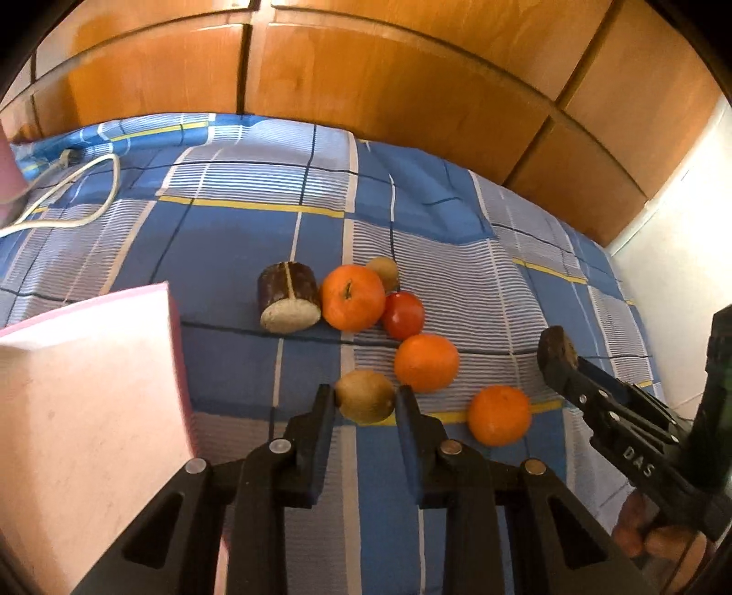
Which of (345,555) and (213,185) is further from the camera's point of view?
(213,185)

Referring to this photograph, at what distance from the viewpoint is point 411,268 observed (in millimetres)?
213

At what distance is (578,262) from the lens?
1.021 feet

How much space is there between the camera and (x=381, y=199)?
9.01 inches

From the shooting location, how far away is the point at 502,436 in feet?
0.454

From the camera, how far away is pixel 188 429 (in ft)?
0.312

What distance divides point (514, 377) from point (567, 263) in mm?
225

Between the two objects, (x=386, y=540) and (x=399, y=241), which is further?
(x=399, y=241)

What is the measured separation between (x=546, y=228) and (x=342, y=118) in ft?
0.979

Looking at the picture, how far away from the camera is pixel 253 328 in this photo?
0.155 meters

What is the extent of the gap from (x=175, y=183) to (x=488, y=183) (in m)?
0.349

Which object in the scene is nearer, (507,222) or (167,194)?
(167,194)

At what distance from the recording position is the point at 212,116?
0.228 meters

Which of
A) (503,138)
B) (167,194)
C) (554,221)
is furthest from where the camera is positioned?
(554,221)

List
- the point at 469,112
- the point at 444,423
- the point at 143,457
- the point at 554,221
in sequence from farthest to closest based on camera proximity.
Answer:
1. the point at 554,221
2. the point at 469,112
3. the point at 444,423
4. the point at 143,457

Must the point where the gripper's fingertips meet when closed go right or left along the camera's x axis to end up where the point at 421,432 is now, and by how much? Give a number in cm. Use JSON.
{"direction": "right", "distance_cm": 1.9}

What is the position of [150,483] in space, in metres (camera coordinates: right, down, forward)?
(-0.106, 0.082, 0.091)

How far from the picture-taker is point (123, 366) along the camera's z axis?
0.113 meters

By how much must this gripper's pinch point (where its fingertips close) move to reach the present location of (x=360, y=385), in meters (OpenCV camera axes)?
(-0.001, -0.007, -0.017)

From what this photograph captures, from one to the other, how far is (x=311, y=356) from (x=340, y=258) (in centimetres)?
7.8

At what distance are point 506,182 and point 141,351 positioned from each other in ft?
1.553

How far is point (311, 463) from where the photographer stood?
69 mm

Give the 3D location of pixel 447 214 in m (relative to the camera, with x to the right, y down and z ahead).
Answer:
(0.080, -0.100, 0.249)

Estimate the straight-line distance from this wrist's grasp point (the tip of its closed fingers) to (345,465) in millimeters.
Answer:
42

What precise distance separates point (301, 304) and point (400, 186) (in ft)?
0.559

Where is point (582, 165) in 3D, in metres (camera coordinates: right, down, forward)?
(0.355, -0.248, 0.301)

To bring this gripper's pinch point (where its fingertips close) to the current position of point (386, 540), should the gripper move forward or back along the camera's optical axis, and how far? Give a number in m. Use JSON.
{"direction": "back", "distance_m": 0.018}
